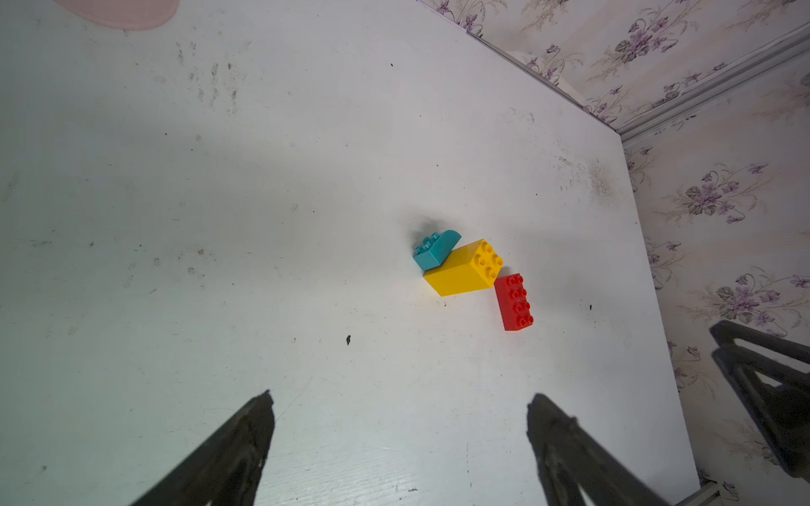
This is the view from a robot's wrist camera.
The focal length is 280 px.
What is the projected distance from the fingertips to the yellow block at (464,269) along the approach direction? 17 centimeters
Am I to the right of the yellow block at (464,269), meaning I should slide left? No
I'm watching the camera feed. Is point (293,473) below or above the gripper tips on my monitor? Below
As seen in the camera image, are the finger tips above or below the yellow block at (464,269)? Below
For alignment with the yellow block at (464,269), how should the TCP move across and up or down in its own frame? Right by 6 centimeters, then down by 5 centimeters
